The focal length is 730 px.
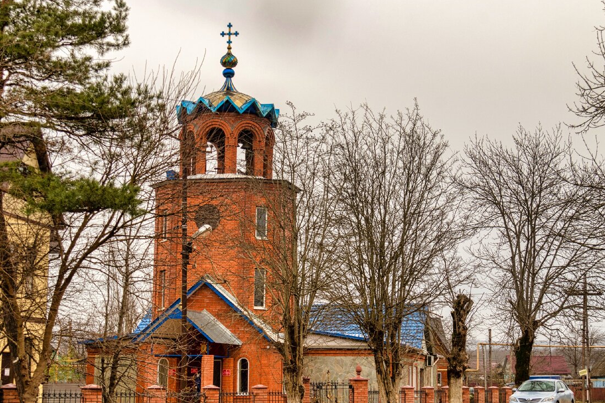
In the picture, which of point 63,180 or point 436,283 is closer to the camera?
point 63,180

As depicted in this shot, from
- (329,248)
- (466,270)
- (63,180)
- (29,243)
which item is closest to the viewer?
(63,180)

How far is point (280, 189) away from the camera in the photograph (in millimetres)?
21531

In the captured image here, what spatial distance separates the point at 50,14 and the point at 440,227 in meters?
13.6

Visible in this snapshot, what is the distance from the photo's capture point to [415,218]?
73.7 feet

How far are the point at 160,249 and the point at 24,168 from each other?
11619 millimetres

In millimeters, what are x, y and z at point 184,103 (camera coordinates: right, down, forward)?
(-2614, -2168, 16058)

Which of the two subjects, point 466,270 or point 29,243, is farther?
point 466,270

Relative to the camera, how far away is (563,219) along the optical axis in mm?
27141

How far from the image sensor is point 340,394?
2870 centimetres

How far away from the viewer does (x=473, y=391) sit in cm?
3184

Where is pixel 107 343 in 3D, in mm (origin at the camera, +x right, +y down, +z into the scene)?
(-4299, 3136, 16038)

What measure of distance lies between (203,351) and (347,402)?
19.7 ft

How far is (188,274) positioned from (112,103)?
18.8 meters

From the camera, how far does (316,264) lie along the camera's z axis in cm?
2059

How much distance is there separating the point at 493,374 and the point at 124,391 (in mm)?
51516

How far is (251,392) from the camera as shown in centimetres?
2596

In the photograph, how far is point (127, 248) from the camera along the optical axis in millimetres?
15754

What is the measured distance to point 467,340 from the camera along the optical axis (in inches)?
1192

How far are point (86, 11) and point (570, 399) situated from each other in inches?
862

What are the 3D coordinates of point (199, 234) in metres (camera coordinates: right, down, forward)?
(-2.39, 0.76, 16.88)

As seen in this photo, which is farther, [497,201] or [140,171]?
[497,201]

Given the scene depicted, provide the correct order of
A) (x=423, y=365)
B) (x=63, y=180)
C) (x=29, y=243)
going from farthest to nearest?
1. (x=423, y=365)
2. (x=29, y=243)
3. (x=63, y=180)
